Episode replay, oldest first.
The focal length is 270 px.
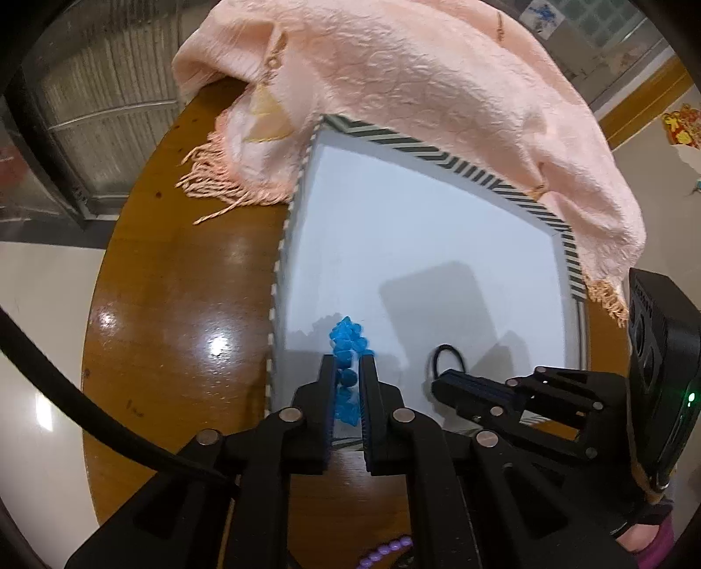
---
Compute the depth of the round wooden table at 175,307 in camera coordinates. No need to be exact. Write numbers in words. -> fifteen centimetres
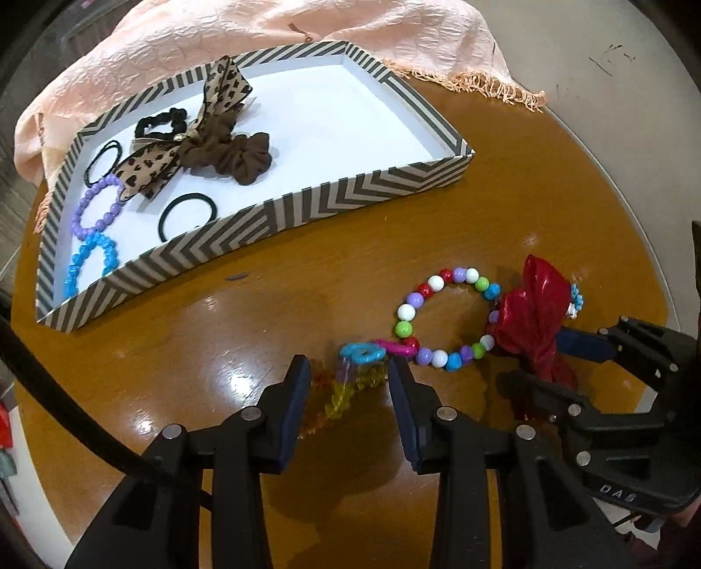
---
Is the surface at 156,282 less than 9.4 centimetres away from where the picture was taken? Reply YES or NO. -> NO
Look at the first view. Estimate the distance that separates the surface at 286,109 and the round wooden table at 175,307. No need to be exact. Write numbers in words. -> fifteen centimetres
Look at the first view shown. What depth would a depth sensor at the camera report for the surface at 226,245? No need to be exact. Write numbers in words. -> seventeen centimetres
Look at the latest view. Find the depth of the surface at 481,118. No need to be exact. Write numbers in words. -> twenty-four centimetres
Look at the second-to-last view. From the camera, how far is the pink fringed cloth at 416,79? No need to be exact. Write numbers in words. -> seventeen centimetres
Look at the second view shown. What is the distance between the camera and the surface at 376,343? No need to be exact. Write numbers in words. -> thirteen centimetres
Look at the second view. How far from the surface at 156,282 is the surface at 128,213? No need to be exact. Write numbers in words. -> eight centimetres
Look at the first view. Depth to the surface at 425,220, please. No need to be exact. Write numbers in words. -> twenty-two centimetres
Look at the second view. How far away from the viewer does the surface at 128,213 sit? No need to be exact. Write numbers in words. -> fifteen centimetres
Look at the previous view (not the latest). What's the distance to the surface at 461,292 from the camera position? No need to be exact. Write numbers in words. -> twenty-one centimetres
